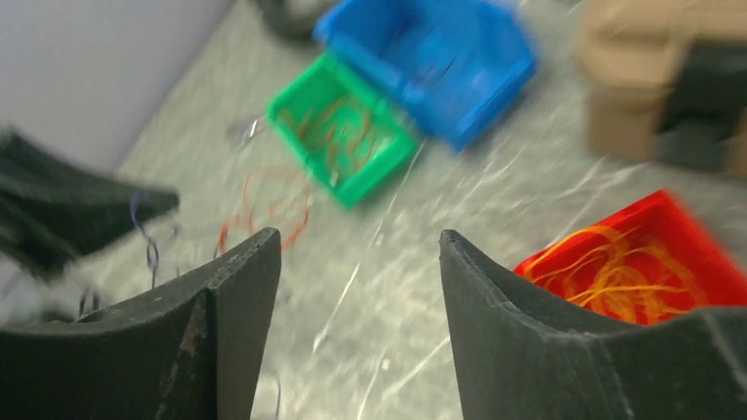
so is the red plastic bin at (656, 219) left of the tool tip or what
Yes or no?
no

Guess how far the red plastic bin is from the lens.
39 centimeters

